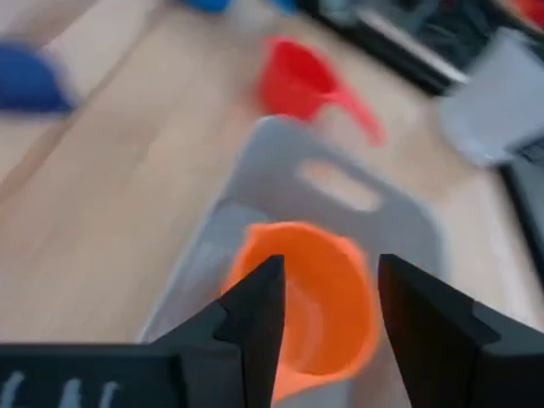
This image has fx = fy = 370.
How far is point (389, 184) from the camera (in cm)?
23.0
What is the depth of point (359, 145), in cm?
39.4
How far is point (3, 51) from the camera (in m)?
0.212
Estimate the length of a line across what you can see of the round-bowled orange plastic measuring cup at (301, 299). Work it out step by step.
Physical span ~ 8.2 cm
Endpoints: (277, 223), (328, 382)
Span in pixels = sqrt((328 - 277)**2 + (382 - 223)**2) = 167 px
